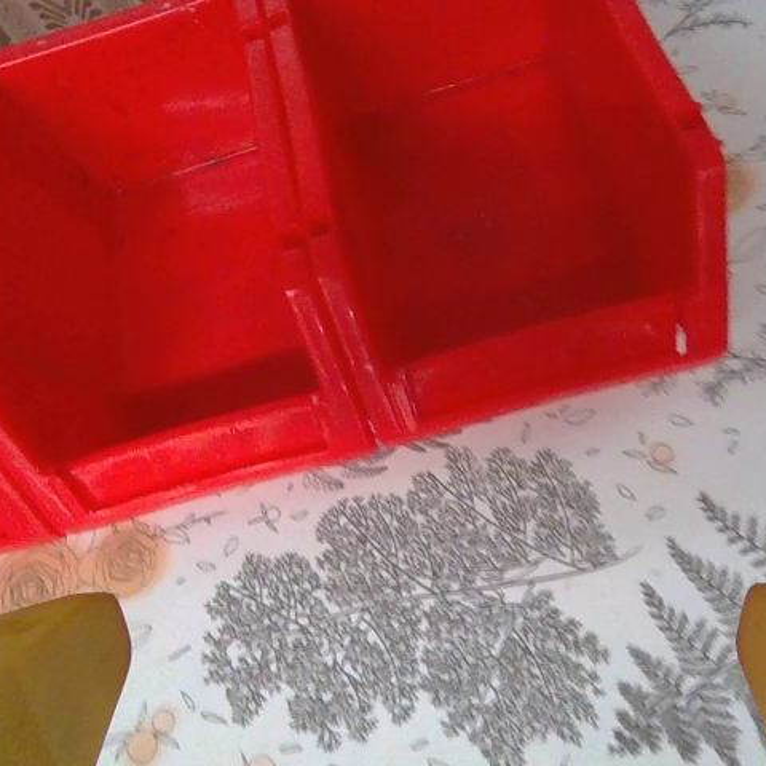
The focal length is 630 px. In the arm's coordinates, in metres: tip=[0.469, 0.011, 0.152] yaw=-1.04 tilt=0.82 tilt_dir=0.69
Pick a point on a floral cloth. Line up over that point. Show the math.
Floral cloth: at (511, 591)
Spot straight below the gripper: (497, 621)
Gap right in the image ≈ 0.006 m
Gap up in the image ≈ 0.009 m
Image right, in the arm's axes = (cos(yaw), sin(yaw)) = (cos(-1.04), sin(-1.04)) = (0.506, -0.862)
Image up, in the arm's axes = (-sin(yaw), cos(yaw)) = (0.862, 0.506)
Move = gap right · image right + gap up · image up = 0.006 · (0.506, -0.862) + 0.009 · (0.862, 0.506) = (0.011, -0.001) m
New position = tip + move = (0.469, 0.011) + (0.011, -0.001) = (0.480, 0.010) m
Length of the move = √(0.011² + (-0.001)²) = 0.011 m
Already lined up (within 0.02 m)? 0.011 < 0.02, so yes
